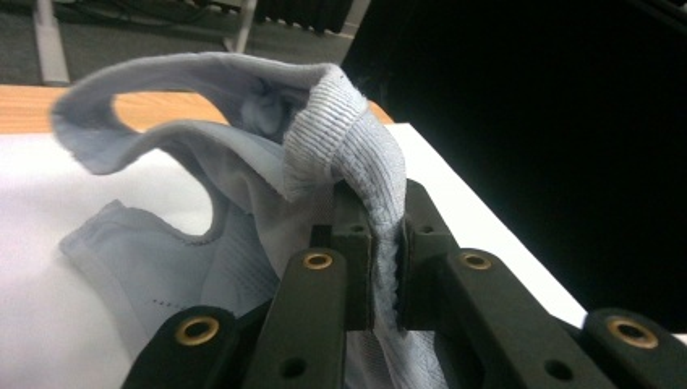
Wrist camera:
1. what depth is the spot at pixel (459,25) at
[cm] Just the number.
102.6
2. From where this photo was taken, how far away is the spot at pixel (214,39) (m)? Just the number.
1.791
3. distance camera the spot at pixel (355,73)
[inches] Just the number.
57.2
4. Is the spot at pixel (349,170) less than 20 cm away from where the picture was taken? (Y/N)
Y
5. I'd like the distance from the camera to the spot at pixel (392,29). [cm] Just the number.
124.7
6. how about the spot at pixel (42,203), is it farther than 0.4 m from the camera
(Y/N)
N
